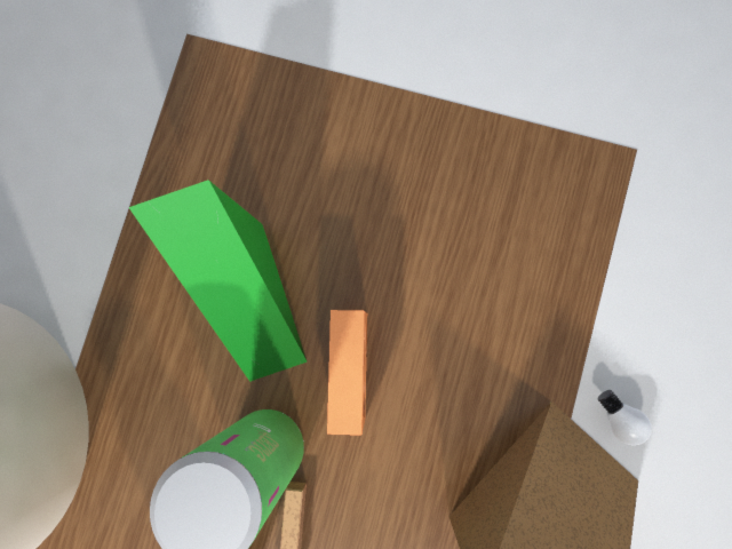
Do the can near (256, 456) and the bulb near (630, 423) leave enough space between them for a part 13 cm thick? yes
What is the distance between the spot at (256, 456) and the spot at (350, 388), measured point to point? 8 cm
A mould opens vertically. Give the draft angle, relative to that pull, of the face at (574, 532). 43 degrees
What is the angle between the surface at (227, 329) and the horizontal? 48 degrees
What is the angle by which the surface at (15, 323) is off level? 85 degrees
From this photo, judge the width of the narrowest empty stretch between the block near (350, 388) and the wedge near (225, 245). 2 cm
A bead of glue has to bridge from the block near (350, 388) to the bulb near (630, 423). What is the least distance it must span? 16 cm
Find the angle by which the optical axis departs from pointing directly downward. 6 degrees
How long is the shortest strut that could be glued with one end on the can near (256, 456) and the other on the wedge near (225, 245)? 2 cm
